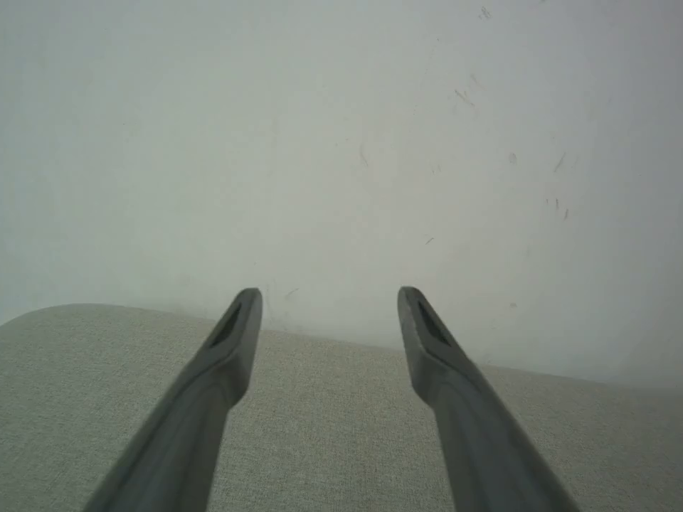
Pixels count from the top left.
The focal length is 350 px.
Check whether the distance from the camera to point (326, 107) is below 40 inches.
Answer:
yes
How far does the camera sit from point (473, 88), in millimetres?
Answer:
roughly 440 millimetres
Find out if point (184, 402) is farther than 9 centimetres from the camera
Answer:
no
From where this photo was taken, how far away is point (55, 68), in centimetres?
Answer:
roughly 47.6 centimetres
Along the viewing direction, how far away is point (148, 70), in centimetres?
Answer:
roughly 46.7 centimetres
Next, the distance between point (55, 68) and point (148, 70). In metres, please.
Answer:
roughly 0.143 metres
